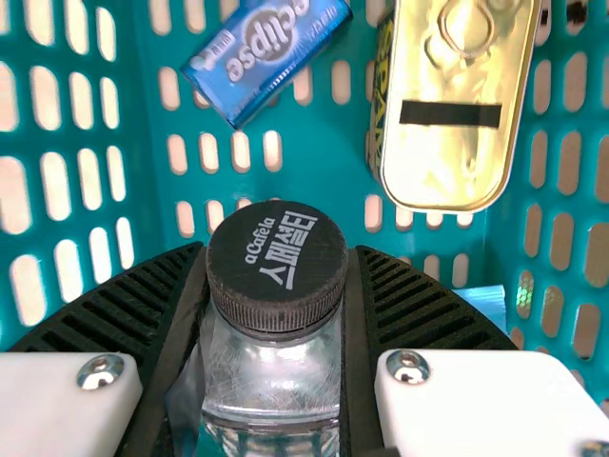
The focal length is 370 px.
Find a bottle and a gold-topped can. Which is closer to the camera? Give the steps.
Bottle: pixel (274, 367), depth ≈ 10.0 cm
Gold-topped can: pixel (458, 118), depth ≈ 15.3 cm
Comparison: 10.0 < 15.3
Closer to the camera: bottle
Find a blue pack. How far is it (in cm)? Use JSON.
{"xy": [268, 54], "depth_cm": 16.9}
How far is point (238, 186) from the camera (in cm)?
21.1
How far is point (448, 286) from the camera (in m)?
0.228
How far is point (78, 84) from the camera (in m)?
0.152
